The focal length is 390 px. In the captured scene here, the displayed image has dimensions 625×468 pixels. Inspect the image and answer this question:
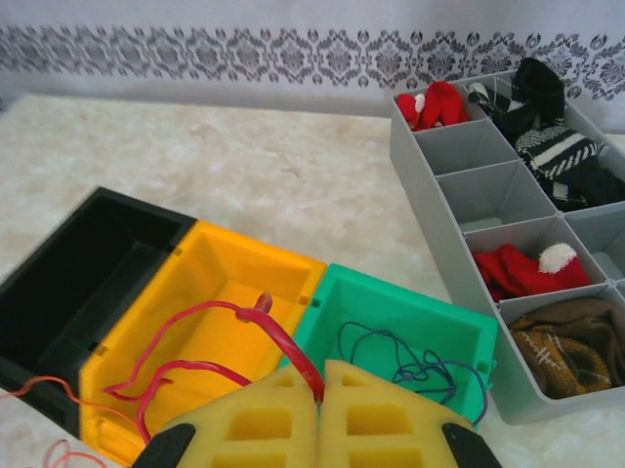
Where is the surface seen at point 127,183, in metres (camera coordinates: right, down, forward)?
(-0.232, -0.068, 0.480)

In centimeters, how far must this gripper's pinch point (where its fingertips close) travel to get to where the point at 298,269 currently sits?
19.8

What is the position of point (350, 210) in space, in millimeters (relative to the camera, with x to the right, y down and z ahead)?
(40, -30, 414)

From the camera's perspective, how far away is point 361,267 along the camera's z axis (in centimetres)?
37.1

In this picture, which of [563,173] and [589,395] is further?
[563,173]

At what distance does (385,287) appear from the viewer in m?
0.268

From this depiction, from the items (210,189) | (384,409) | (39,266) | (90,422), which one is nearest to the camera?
(384,409)

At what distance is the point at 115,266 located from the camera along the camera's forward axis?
40.0 centimetres

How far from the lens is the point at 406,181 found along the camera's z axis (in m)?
0.405

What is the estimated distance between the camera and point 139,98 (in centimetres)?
59.8

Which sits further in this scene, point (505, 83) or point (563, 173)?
point (505, 83)

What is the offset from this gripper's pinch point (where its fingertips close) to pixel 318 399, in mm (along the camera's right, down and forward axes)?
(1, -5, -21)

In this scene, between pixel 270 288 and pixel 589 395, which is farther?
pixel 270 288

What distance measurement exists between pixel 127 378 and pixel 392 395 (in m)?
0.272

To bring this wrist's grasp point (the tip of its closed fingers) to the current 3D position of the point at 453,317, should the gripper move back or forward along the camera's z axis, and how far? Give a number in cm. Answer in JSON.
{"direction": "forward", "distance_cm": 15.8}

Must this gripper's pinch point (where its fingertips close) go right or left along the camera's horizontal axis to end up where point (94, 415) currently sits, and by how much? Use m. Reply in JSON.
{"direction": "left", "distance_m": 0.153}

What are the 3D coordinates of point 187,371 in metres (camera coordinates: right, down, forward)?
(-0.106, 0.114, 0.325)

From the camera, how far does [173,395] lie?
31.4 centimetres

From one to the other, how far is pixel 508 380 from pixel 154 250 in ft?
1.134

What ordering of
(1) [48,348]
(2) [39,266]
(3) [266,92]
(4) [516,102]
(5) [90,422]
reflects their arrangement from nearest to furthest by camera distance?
1. (5) [90,422]
2. (2) [39,266]
3. (1) [48,348]
4. (4) [516,102]
5. (3) [266,92]

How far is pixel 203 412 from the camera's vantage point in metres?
0.067

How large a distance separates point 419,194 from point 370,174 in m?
0.087

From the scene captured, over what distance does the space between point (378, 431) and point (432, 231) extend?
0.302 metres

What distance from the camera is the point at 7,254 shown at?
431mm

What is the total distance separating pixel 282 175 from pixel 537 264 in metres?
0.282

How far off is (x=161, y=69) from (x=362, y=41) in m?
0.292

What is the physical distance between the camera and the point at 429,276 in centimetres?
35.7
